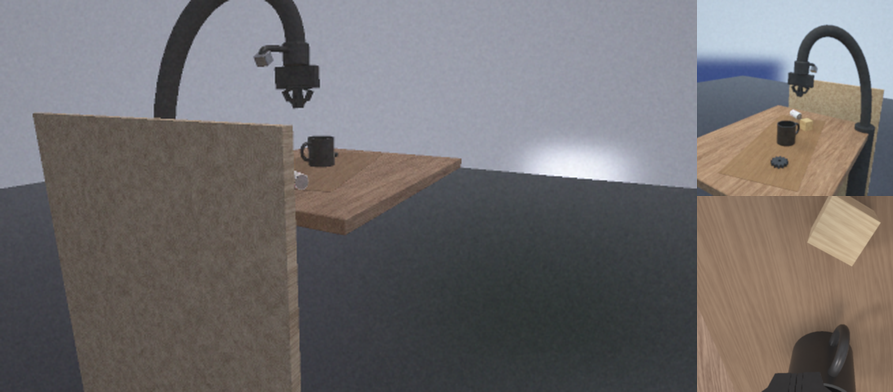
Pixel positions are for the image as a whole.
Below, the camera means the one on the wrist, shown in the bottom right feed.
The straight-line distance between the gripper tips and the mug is 14.1 centimetres.
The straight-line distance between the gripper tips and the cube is 12.4 centimetres.
